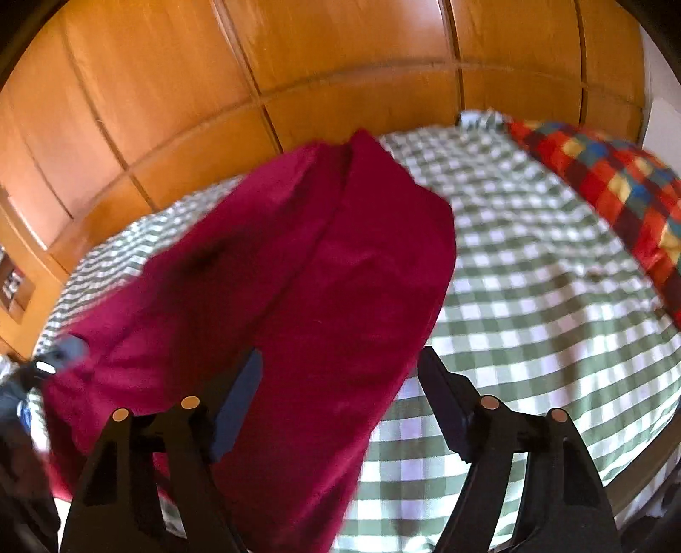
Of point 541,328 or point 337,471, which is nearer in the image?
point 337,471

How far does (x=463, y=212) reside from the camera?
0.861ft

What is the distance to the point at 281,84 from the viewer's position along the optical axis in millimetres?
383

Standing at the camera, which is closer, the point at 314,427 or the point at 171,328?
the point at 314,427

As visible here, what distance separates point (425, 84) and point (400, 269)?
440mm

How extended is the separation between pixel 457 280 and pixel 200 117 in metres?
0.558

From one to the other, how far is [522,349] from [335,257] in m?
0.166

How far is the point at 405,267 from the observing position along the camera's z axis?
0.197 metres

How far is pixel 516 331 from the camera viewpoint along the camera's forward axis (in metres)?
0.168

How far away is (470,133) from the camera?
36.0 cm

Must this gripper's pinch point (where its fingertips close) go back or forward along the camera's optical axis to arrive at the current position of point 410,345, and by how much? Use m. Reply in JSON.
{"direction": "forward", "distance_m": 0.033}

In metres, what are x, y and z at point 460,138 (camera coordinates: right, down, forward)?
(0.207, -0.249, 0.367)

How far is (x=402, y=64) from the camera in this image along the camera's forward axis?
1.165 feet

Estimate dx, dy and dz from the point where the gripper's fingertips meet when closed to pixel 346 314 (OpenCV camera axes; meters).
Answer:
(0.003, -0.015, 0.053)

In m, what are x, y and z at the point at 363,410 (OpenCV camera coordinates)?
(0.014, 0.074, 0.140)

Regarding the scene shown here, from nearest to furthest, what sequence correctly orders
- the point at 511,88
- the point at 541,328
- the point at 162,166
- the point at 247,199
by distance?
the point at 541,328 → the point at 247,199 → the point at 511,88 → the point at 162,166

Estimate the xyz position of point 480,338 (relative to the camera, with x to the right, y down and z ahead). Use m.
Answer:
(0.105, 0.041, 0.173)

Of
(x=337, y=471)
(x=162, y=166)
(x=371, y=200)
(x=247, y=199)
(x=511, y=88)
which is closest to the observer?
(x=337, y=471)

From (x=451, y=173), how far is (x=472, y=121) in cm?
24.9

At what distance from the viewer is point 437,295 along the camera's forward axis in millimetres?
188

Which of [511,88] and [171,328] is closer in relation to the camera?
[171,328]

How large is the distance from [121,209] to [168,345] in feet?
2.153

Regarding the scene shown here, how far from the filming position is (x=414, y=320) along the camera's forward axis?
0.173 metres

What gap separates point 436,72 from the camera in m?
0.362

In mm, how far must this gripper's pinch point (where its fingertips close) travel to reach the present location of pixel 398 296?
73

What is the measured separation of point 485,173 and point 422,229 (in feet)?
0.598

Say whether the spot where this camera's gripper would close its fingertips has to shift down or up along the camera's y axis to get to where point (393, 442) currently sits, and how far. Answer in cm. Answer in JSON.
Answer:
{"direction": "down", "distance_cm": 6.6}
